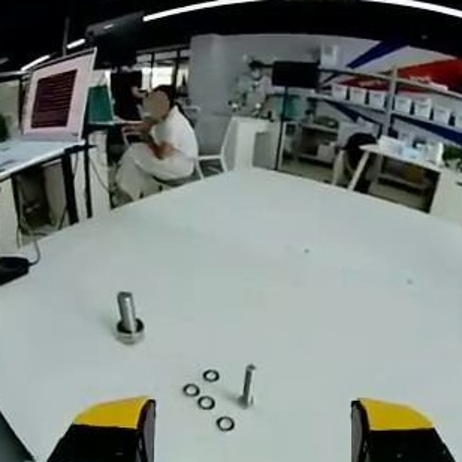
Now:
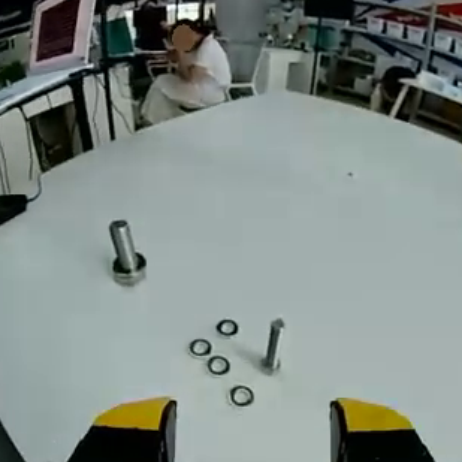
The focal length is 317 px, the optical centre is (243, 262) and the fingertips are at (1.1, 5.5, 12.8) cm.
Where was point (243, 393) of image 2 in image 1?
[226, 422]
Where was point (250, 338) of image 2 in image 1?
[228, 383]
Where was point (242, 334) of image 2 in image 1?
[223, 380]
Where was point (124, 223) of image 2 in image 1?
[129, 294]
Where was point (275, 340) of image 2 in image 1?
[249, 380]
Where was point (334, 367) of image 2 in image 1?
[304, 402]
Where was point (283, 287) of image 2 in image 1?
[257, 339]
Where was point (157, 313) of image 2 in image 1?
[155, 365]
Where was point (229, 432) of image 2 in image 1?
[215, 453]
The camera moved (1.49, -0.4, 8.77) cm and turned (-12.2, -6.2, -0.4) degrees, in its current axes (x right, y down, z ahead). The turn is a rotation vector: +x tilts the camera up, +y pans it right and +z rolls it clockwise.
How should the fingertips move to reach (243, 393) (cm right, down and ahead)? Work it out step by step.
Same point in image 1: (226, 422)
Lens distortion: too large to triangulate
Estimated depth ≈ 22.2 cm
Right of the camera ≈ 0.0 cm
Down from the camera ≈ 9.8 cm
From the fingertips = (right, down, depth) − fingertips = (0.0, 9.8, 22.2) − (1.1, 5.5, 12.8) = (-1.1, 4.3, 9.4) cm
Between the fingers? no
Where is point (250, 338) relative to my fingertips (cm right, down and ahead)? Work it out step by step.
Same point in image 1: (228, 383)
Lens distortion: too large to triangulate
Estimated depth ≈ 26.0 cm
Right of the camera ≈ 0.6 cm
Down from the camera ≈ 6.4 cm
From the fingertips = (right, down, depth) − fingertips = (0.6, 6.4, 26.0) − (1.1, 5.5, 12.8) = (-0.5, 0.9, 13.2) cm
Between the fingers? no
